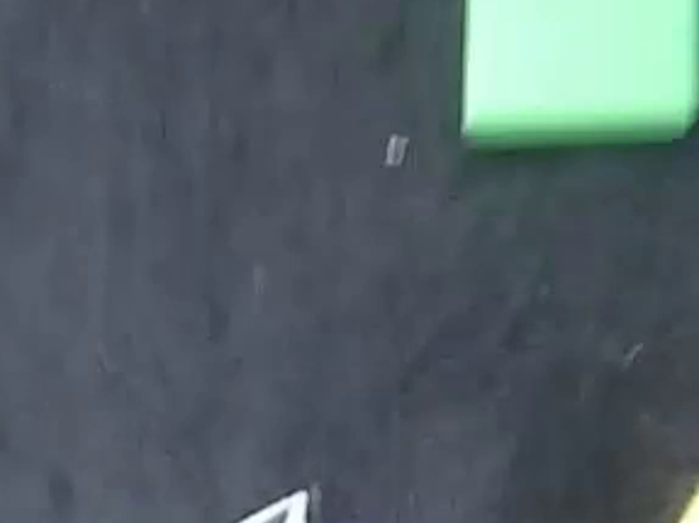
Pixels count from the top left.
**Question:** distance camera the point at (x=59, y=57)
Give it in cm. Just the number.
**Answer:** 21.6

**Question:** How far are the point at (x=237, y=100) and the green square at (x=583, y=13) from each other? Give it in cm. Just the number.
**Answer:** 6.4

**Question:** distance camera the point at (x=300, y=431)
Give it in cm. Just the number.
**Answer:** 18.9

**Question:** From where this photo was taken, how far away is the green square at (x=583, y=13)? Give it in cm. Just the number.
**Answer:** 18.4

